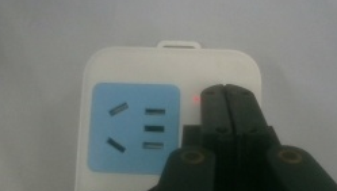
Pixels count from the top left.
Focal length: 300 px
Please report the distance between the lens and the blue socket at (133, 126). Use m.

Looks like 0.12 m.

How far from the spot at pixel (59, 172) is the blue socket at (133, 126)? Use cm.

They're about 6 cm apart.

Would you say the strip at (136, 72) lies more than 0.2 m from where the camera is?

No

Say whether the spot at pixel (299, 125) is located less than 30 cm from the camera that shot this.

Yes

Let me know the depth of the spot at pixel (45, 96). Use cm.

Its depth is about 15 cm.

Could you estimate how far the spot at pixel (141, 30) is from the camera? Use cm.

I'd estimate 15 cm.

